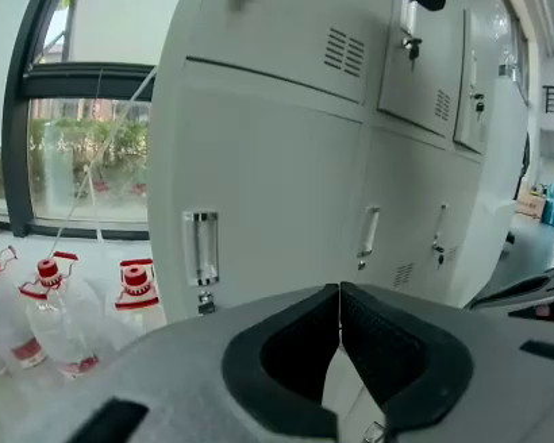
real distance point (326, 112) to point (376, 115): 10.0 cm.
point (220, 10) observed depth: 16.8 cm.
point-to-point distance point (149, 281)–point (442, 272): 93.1 cm.
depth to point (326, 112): 25.5 cm.
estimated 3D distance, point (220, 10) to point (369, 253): 46.7 cm.
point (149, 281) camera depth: 56.5 cm.
